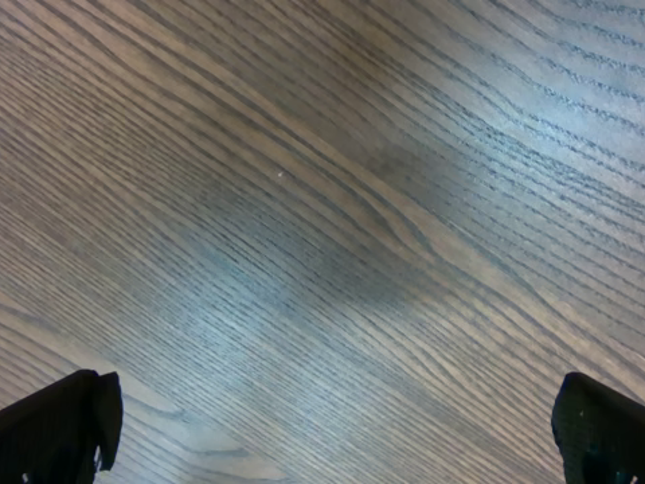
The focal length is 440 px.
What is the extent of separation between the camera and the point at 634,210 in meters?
0.172

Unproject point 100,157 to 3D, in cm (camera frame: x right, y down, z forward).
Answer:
(-10.0, -3.8, 19.5)

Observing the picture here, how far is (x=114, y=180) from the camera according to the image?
0.198 meters

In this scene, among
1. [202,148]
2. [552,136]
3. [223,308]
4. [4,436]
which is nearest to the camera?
[4,436]

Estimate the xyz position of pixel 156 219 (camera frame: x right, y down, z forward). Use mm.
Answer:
(-77, -10, 201)

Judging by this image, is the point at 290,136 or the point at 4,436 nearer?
the point at 4,436

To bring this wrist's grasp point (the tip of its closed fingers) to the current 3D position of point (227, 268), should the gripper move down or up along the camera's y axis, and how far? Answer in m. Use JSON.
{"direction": "up", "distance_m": 0.022}

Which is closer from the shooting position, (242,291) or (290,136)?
(290,136)

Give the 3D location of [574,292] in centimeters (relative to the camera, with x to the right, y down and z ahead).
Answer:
(10.7, 2.2, 18.5)

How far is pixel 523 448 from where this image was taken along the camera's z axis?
0.696 feet

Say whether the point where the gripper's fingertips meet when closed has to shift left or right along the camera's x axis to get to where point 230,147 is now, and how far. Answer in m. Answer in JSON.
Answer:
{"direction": "left", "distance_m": 0.038}

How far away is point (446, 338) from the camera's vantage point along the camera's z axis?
20.0cm

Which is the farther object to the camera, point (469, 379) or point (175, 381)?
point (175, 381)

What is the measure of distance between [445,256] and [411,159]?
44 millimetres

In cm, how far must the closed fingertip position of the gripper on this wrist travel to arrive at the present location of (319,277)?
10.5

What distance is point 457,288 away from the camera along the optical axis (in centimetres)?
19.2

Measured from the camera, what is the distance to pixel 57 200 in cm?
20.5

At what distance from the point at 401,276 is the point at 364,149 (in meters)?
0.057

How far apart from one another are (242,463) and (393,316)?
0.123m

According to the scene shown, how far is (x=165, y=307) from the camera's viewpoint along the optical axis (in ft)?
0.705

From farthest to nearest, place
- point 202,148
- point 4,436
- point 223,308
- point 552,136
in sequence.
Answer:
point 223,308
point 202,148
point 552,136
point 4,436

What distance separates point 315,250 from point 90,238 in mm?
109

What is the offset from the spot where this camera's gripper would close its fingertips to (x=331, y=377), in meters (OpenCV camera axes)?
(0.006, 0.032, 0.119)

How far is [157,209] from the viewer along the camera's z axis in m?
0.199

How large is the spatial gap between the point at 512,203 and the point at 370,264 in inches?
2.51

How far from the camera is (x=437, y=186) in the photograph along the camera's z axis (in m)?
0.179

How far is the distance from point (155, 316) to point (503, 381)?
17.1 cm
